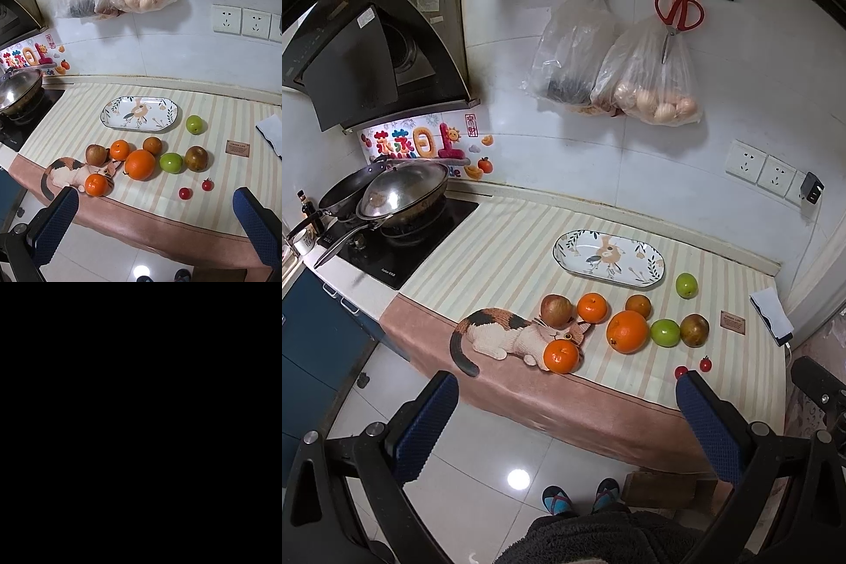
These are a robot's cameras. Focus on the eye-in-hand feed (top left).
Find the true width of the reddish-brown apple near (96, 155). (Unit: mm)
About 65 mm
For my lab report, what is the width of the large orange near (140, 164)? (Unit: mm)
About 77 mm
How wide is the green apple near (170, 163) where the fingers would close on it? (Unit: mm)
About 62 mm
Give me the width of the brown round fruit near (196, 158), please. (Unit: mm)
About 62 mm
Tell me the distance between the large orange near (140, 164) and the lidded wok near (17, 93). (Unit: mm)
About 663 mm
